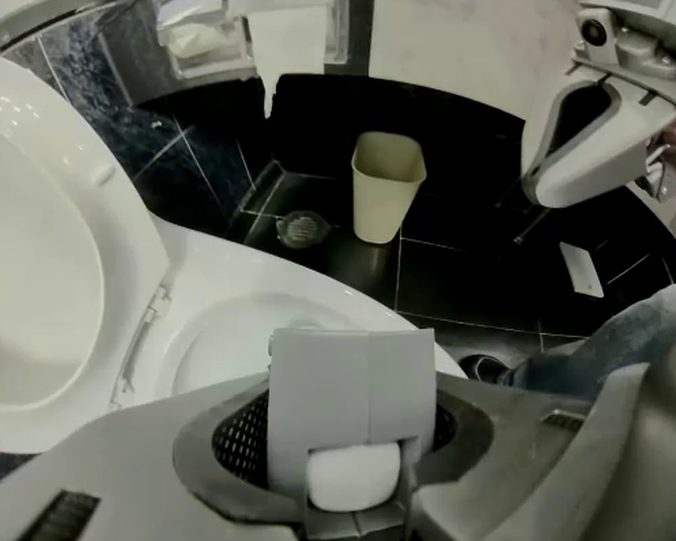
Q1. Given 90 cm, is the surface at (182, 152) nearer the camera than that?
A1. Yes.

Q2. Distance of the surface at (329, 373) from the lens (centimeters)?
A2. 7.1 cm.

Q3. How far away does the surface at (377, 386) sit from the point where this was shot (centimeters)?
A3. 6.9 cm.

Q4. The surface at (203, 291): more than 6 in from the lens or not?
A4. Yes.

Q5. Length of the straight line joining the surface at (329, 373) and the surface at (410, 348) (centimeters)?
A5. 3.2 cm.

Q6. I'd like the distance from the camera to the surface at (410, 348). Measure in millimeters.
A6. 75 mm.

